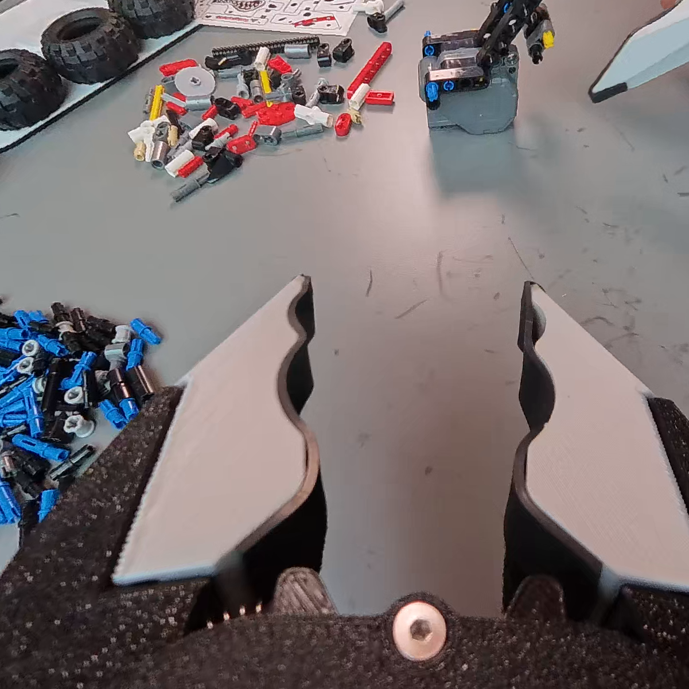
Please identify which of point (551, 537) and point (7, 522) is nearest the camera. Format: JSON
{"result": "point (551, 537)"}
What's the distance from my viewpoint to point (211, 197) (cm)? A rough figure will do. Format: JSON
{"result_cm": 26}
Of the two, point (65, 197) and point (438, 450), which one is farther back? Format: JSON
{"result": "point (65, 197)"}
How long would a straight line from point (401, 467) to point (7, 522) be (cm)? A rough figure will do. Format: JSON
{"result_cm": 15}
